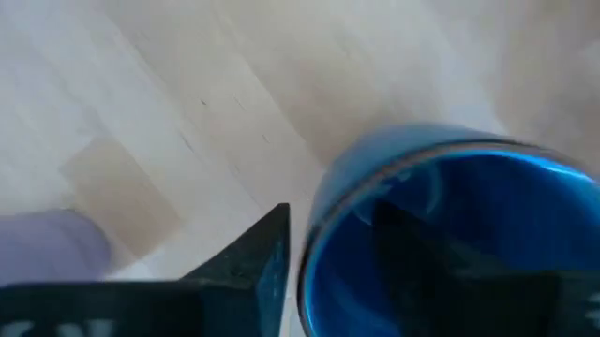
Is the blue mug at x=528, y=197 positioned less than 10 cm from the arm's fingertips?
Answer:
Yes
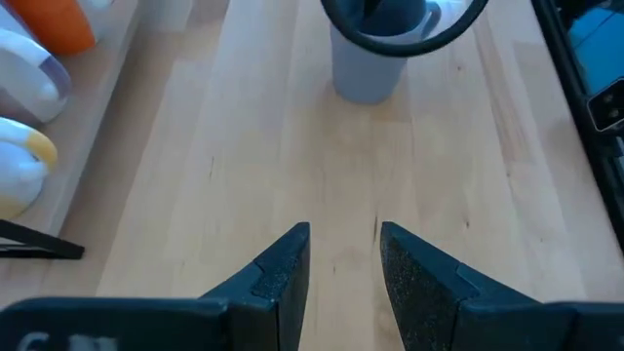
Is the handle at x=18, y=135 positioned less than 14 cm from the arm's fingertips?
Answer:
No
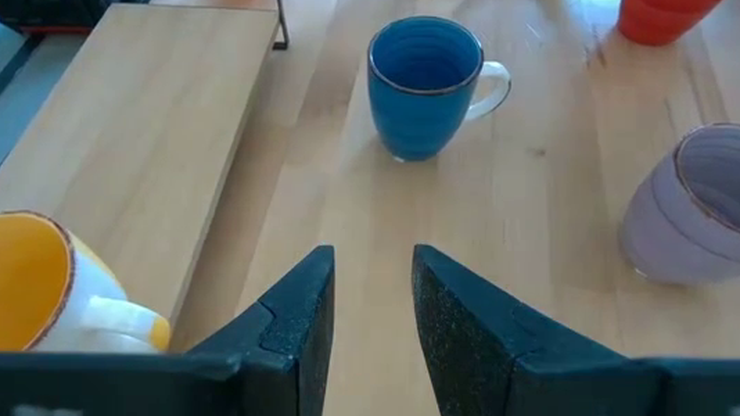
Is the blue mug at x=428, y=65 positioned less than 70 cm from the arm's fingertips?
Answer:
Yes
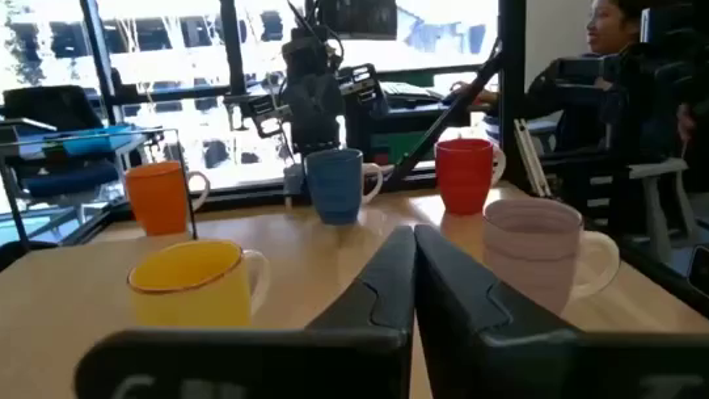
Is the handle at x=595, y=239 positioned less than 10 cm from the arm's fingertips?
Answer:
No
